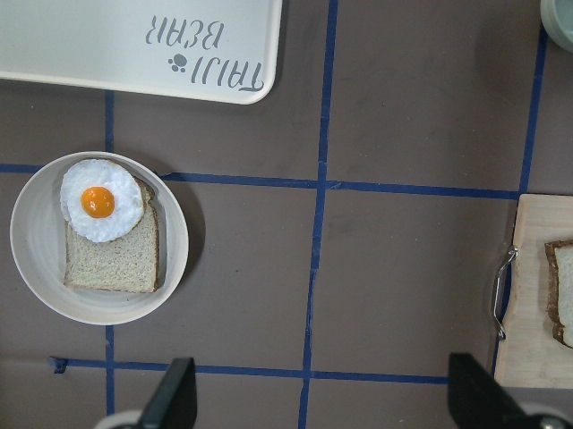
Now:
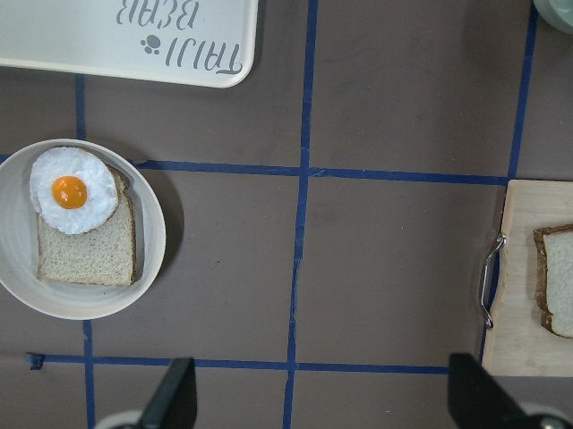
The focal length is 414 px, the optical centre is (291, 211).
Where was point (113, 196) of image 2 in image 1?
[139, 206]
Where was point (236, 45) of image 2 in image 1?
[258, 64]
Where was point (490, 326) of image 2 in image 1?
[502, 338]
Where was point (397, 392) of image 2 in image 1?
[410, 402]
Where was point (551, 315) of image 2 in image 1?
[562, 326]
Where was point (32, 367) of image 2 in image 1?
[56, 371]
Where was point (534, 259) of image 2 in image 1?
[546, 272]
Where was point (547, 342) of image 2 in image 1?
[559, 354]
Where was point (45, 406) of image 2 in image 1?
[66, 409]
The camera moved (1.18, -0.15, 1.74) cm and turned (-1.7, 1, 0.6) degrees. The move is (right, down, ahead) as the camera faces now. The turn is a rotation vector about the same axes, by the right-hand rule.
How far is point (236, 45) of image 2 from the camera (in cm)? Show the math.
In image 1: (258, 64)
Lens distortion: small
With the camera's turn undone = (258, 64) rotated by (1.7, -1, -0.6) degrees = (249, 50)
Shift in x = 249 - 236 = 13 px
Pixels from centre = 249 - 291 = -42 px
Depth = (focal length · move right - pixels from centre · move ahead) / shift = (414 · 1.18 - (-42) · 1.74) / 13 = (488.52 - (-73.08)) / 13 = 561.6 / 13 = 43.2 cm
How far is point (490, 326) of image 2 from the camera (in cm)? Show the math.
In image 1: (502, 338)
Lens distortion: small
With the camera's turn undone = (502, 338) rotated by (1.7, -1, -0.6) degrees = (492, 322)
Shift in y = 322 - 326 = -4 px, too small to triangulate
Estimated depth ≈ 49.8 cm
